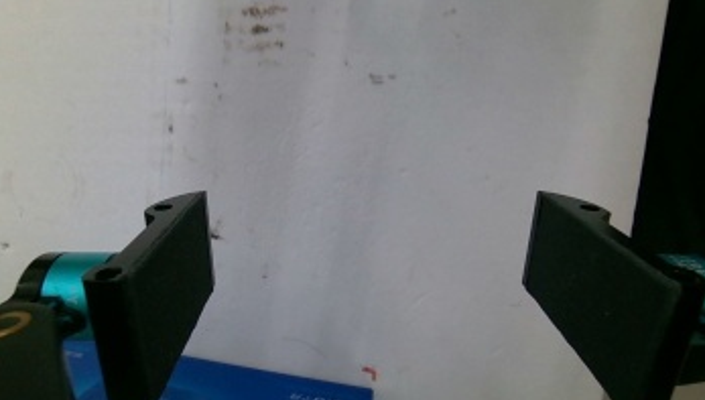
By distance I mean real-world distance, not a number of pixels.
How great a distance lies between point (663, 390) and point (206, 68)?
0.917 feet

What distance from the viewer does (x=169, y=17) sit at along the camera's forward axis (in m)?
0.281

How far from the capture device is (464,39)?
27.2 cm

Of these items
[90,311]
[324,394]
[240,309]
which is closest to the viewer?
[90,311]

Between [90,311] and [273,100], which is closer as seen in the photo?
[90,311]

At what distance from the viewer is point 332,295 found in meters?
0.285

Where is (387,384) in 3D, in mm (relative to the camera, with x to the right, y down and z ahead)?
(22, 121, 287)

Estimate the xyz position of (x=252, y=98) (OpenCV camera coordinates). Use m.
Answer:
(-0.064, -0.065, 0.281)

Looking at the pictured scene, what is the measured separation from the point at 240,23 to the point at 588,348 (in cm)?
26.5

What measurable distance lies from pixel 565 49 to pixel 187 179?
24.8cm

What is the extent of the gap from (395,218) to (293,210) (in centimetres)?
6.5

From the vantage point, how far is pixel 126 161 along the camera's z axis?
0.288 metres

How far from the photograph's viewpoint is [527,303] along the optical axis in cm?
28.0

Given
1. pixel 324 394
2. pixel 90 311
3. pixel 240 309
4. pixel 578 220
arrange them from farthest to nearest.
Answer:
pixel 240 309, pixel 324 394, pixel 578 220, pixel 90 311

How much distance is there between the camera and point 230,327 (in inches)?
11.43

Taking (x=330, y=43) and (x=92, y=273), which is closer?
(x=92, y=273)

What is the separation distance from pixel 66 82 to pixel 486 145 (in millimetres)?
278

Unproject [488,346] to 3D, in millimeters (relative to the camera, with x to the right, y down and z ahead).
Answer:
(86, 93, 282)

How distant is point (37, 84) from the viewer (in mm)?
288

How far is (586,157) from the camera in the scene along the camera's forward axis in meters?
0.273

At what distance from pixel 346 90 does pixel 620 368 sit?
0.749 ft

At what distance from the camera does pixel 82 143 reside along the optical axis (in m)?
0.289

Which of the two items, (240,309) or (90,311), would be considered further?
(240,309)
